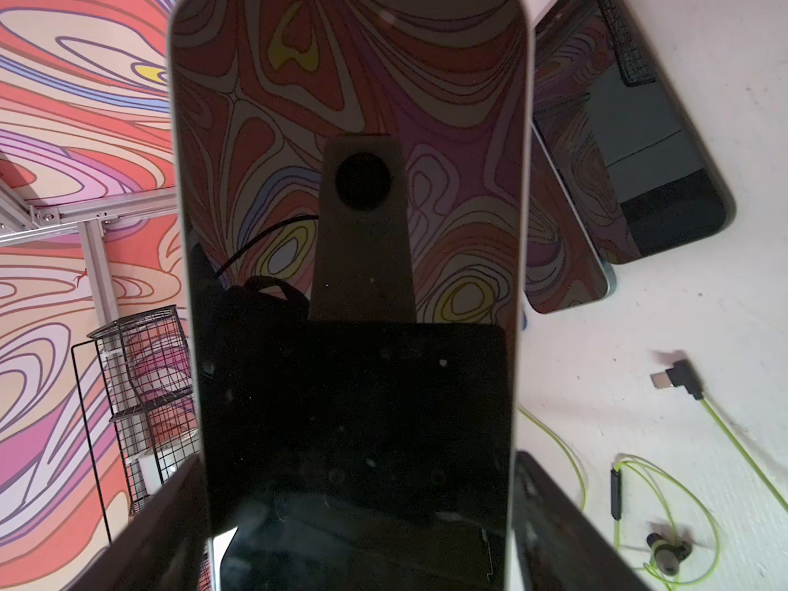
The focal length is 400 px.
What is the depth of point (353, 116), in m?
0.09
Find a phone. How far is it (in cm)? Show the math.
Location: (648, 194)
Edge pixels: (548, 11), (676, 246)
Apparent size = √((676 − 548)² + (246 − 11)²) = 268 px
Physical size ≈ 15.1 cm
Distance from the camera = focal length × physical size / apparent size = 400 × 15.1 / 268 = 22.5 cm
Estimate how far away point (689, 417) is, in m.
0.23
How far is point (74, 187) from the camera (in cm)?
61.6
